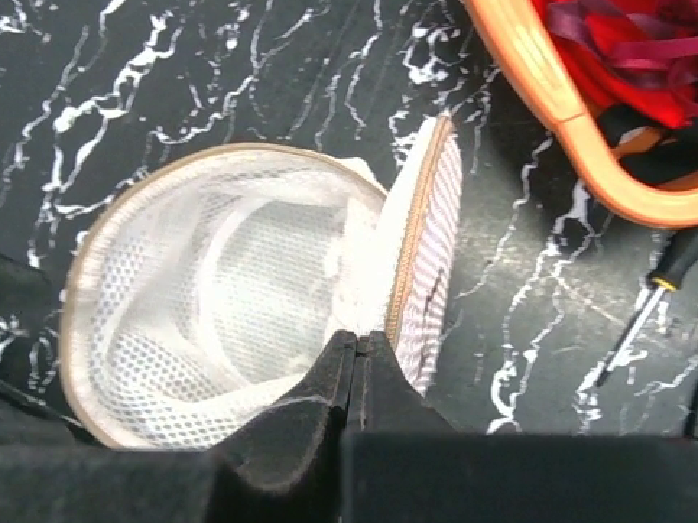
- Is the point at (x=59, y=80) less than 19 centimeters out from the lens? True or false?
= False.
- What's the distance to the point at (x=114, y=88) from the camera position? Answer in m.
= 0.456
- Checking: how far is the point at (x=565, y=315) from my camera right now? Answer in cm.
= 39.0
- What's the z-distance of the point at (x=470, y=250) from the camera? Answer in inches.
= 15.9
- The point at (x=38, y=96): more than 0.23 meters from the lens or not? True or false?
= True.
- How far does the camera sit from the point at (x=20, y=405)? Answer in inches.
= 17.5
